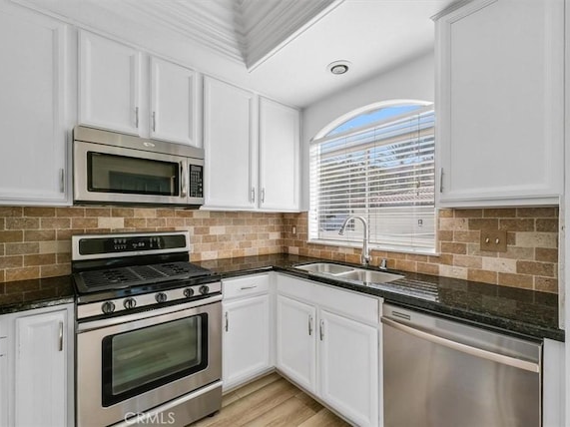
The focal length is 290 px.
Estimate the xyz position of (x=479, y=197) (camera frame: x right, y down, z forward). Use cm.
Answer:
(95, -8, 140)

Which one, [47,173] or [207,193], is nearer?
[47,173]

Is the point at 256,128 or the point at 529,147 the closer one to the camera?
the point at 529,147

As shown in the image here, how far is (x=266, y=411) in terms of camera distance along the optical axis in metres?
1.96

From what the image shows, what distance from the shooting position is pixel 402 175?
7.07ft

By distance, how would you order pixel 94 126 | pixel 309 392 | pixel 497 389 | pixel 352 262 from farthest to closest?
pixel 352 262
pixel 309 392
pixel 94 126
pixel 497 389

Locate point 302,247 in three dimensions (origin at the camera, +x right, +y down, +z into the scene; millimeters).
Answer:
(184, 352, 2939)

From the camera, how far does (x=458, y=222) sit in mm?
1812

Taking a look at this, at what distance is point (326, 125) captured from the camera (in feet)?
8.69

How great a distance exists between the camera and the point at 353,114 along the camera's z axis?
8.10 ft

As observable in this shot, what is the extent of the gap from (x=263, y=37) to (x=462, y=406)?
7.46ft

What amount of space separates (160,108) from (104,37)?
19.2 inches

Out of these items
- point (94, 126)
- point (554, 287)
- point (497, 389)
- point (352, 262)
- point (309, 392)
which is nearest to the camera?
point (497, 389)

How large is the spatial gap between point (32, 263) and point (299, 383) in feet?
6.45

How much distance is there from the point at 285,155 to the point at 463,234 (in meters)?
1.64

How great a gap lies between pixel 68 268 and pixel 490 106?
8.69ft

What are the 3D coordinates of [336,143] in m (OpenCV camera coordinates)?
(0.48, -0.65, 2.66)

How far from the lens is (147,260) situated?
7.02 feet

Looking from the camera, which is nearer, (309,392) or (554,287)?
(554,287)

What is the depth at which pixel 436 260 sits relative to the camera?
1.92 m

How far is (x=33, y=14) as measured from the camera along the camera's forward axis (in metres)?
1.54

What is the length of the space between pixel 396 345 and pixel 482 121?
120 cm

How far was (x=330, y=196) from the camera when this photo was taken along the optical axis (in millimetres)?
2732
